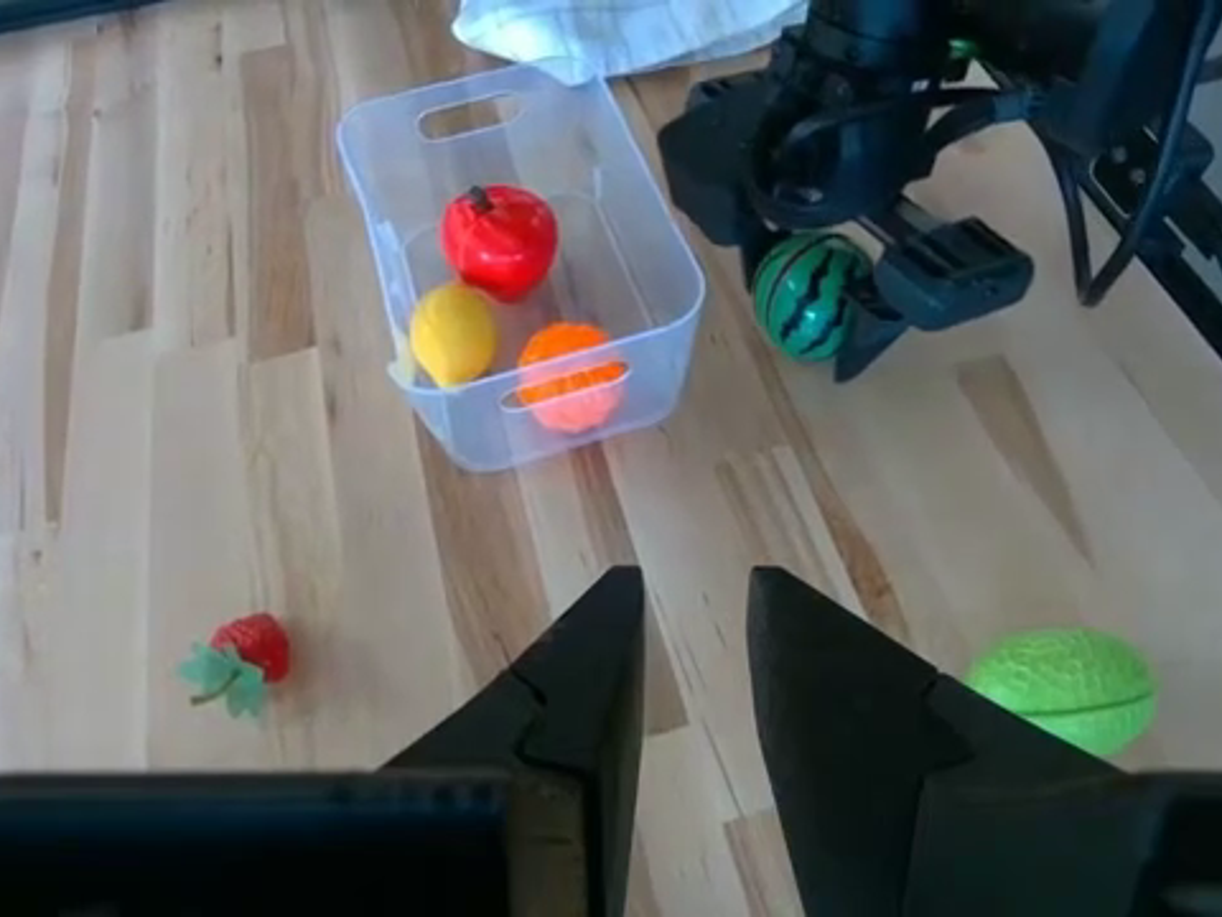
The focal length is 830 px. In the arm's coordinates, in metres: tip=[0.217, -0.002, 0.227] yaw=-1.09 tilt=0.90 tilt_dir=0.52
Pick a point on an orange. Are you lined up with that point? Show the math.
Orange: at (579, 380)
Spot straight below the gripper: (702, 848)
Error right in the picture ~ -0.045 m
Error up in the picture ~ 0.175 m
Picture right, in the arm's axes = (cos(yaw), sin(yaw)) = (cos(-1.09), sin(-1.09)) = (0.462, -0.887)
Picture up, in the arm's axes = (-sin(yaw), cos(yaw)) = (0.887, 0.462)
Move = error right * picture right + error up * picture up = -0.045 * (0.462, -0.887) + 0.175 * (0.887, 0.462) = (0.134, 0.121) m
New position = tip + move = (0.217, -0.002) + (0.134, 0.121) = (0.351, 0.119) m
Length of the move = sqrt(0.134**2 + 0.121**2) = 0.181 m
Lined up (within 0.02 m)? 0.181 >= 0.02, so no
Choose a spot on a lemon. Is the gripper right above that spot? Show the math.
Lemon: at (454, 334)
Spot straight below the gripper: (702, 848)
Error right in the picture ~ -0.107 m
Error up in the picture ~ 0.215 m
Picture right, in the arm's axes = (cos(yaw), sin(yaw)) = (cos(-1.09), sin(-1.09)) = (0.462, -0.887)
Picture up, in the arm's axes = (-sin(yaw), cos(yaw)) = (0.887, 0.462)
Move = error right * picture right + error up * picture up = -0.107 * (0.462, -0.887) + 0.215 * (0.887, 0.462) = (0.141, 0.194) m
New position = tip + move = (0.217, -0.002) + (0.141, 0.194) = (0.358, 0.192) m
Length of the move = sqrt(0.141**2 + 0.194**2) = 0.240 m
Lined up (within 0.02 m)? 0.240 >= 0.02, so no
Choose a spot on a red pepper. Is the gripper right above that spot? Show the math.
Red pepper: at (497, 235)
Spot straight below the gripper: (702, 848)
Error right in the picture ~ -0.089 m
Error up in the picture ~ 0.270 m
Picture right, in the arm's axes = (cos(yaw), sin(yaw)) = (cos(-1.09), sin(-1.09)) = (0.462, -0.887)
Picture up, in the arm's axes = (-sin(yaw), cos(yaw)) = (0.887, 0.462)
Move = error right * picture right + error up * picture up = -0.089 * (0.462, -0.887) + 0.270 * (0.887, 0.462) = (0.198, 0.204) m
New position = tip + move = (0.217, -0.002) + (0.198, 0.204) = (0.415, 0.202) m
Length of the move = sqrt(0.198**2 + 0.204**2) = 0.284 m
Lined up (within 0.02 m)? 0.284 >= 0.02, so no
